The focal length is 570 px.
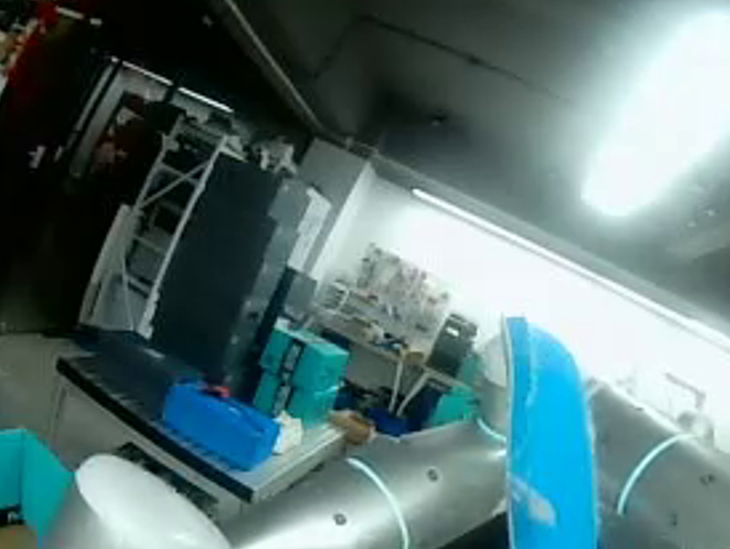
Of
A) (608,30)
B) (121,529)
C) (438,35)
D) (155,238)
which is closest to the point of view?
(121,529)

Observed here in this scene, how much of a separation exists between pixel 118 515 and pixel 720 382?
191.38 inches

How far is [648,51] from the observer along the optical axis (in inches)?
86.66

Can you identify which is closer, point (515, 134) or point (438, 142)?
point (515, 134)

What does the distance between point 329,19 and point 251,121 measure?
126.1 cm

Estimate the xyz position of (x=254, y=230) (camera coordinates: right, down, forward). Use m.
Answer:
(-0.378, -0.144, 1.870)

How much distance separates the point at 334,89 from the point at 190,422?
3263mm

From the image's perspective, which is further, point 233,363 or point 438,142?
point 438,142

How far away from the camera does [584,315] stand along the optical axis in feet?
14.348

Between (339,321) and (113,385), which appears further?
(339,321)

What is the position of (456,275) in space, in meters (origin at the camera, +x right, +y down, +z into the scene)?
(0.777, 0.012, 4.715)

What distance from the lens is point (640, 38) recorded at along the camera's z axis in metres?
2.165

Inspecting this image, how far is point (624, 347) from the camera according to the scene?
4.234 meters

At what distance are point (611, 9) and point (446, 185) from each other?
2558 millimetres

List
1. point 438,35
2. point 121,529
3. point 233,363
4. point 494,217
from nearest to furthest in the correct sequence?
point 121,529 < point 233,363 < point 438,35 < point 494,217

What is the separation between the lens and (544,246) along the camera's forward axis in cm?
448.7

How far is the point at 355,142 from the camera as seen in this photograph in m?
4.835

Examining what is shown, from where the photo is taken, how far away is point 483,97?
3.589m

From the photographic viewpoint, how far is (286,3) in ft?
10.827

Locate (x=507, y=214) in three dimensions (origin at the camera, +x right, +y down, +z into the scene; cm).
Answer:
(114.2, -48.8, 443.8)

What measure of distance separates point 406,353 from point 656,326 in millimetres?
2102

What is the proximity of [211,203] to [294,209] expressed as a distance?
299mm

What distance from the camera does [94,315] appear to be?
3.778 metres
